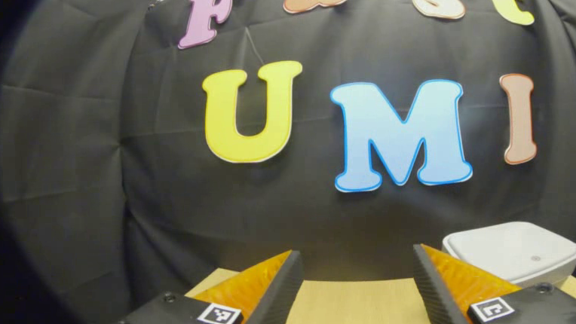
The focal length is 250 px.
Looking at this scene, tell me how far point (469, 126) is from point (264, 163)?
586 mm

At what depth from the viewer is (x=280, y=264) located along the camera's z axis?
0.136 metres

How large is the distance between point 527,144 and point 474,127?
0.643ft

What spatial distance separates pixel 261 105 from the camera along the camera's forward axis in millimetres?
695

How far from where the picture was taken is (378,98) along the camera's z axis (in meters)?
0.566

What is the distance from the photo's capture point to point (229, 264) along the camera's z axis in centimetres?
77.8

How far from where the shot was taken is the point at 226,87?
725 millimetres

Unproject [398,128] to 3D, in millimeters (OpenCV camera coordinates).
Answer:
(275, -95, 553)

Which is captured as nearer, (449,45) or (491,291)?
(491,291)

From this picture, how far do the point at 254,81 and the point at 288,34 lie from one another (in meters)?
0.200

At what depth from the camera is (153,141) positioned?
33.01 inches

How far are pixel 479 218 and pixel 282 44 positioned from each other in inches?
33.15

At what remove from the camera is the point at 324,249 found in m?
0.640

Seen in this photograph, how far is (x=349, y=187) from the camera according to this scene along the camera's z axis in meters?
0.601

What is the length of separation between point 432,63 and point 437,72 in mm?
34

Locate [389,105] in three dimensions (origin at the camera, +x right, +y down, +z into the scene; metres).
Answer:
(0.254, -0.166, 0.558)

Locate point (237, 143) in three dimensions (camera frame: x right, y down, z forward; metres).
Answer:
(-0.153, -0.060, 0.715)

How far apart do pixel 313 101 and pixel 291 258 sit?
1.833 feet

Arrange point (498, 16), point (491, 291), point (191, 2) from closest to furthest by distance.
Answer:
point (491, 291) → point (498, 16) → point (191, 2)

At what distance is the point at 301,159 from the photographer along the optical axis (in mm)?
649

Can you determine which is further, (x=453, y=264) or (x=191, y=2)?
(x=191, y=2)

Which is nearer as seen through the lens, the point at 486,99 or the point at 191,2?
the point at 486,99

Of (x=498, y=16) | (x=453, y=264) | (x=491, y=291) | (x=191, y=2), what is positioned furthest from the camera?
(x=191, y=2)
